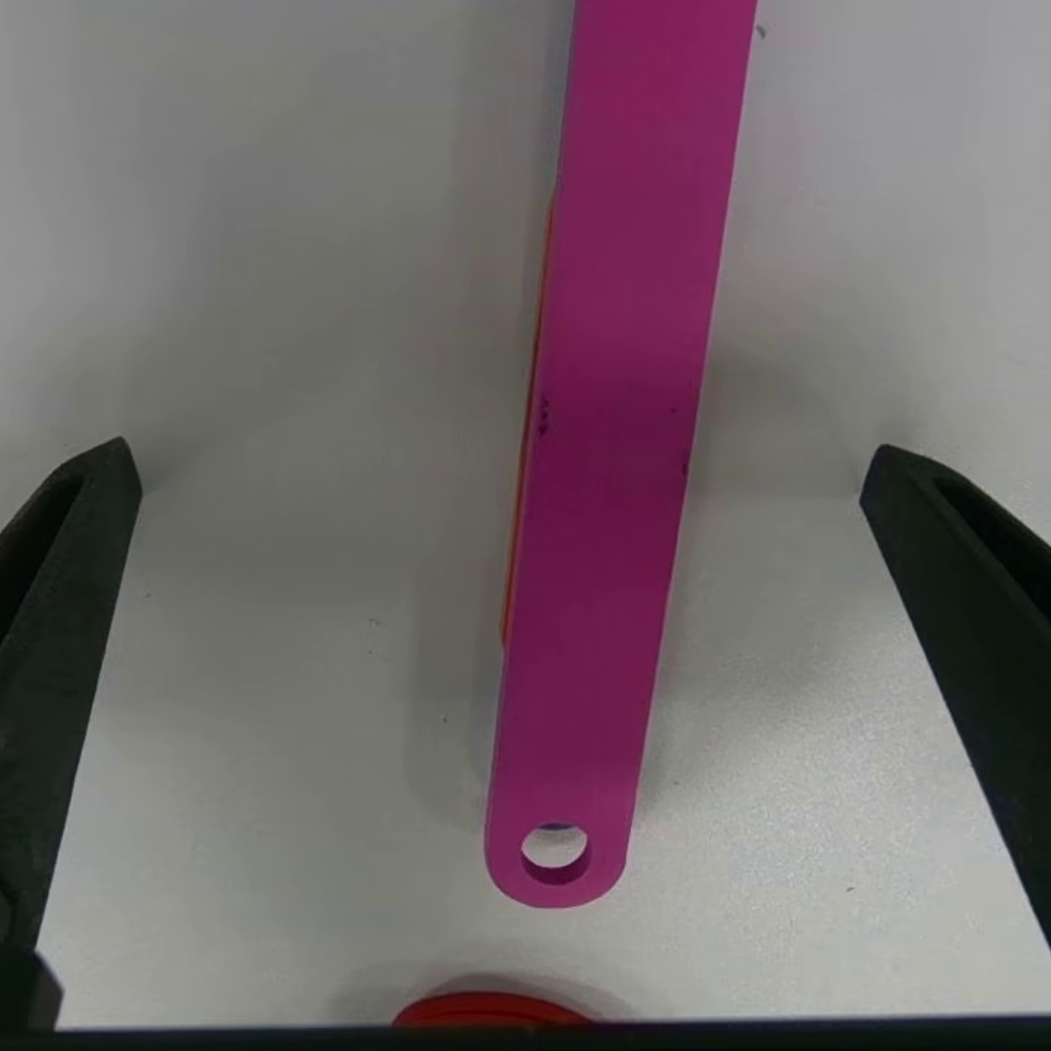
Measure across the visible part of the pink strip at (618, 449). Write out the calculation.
Actual size ≈ 2.0 cm
Opposite edges: (528, 439), (687, 458)
Apparent size = √((687 - 528)² + (458 - 439)²) = 160 px
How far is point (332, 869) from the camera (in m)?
0.143
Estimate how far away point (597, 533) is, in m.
0.118
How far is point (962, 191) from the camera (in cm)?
12.1
